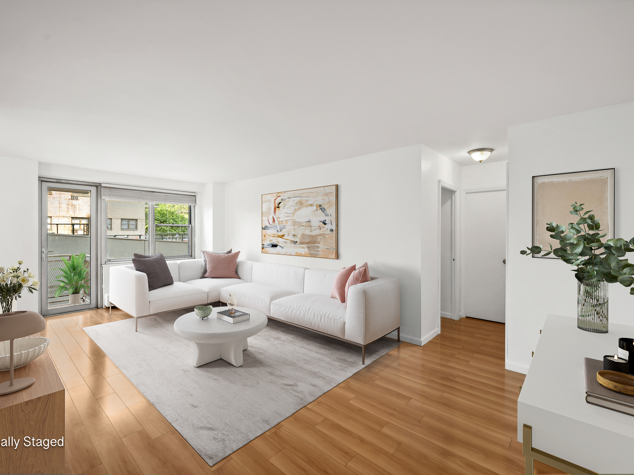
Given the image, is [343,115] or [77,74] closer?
[77,74]

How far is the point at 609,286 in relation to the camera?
2.50 metres

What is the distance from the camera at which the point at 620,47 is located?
1.73m

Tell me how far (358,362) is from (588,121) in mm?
2959

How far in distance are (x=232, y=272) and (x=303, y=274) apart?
5.34 ft

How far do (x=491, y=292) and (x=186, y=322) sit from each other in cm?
417

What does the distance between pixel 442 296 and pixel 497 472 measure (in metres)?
3.29

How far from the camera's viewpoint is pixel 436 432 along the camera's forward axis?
2.07 m

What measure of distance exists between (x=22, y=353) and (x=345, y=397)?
2084 mm

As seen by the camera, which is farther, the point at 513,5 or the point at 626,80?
the point at 626,80

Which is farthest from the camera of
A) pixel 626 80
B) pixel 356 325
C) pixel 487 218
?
pixel 487 218

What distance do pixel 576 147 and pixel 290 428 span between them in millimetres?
3202

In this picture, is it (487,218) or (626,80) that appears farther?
(487,218)

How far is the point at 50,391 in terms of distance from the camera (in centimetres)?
136

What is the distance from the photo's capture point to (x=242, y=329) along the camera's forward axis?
9.46ft

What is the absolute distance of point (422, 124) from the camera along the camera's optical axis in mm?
2904

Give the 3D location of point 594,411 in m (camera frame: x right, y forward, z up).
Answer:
(0.85, 0.95, -0.53)

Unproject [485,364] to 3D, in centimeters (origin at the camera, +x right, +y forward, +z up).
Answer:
(170, 312, -128)

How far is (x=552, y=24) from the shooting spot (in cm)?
154

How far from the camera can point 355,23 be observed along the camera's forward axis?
153 centimetres

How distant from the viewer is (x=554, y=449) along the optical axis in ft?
3.17

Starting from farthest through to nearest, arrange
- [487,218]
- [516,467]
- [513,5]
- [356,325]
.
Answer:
[487,218], [356,325], [516,467], [513,5]

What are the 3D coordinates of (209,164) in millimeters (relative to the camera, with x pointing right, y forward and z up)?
(-1616, 4596, 1100)
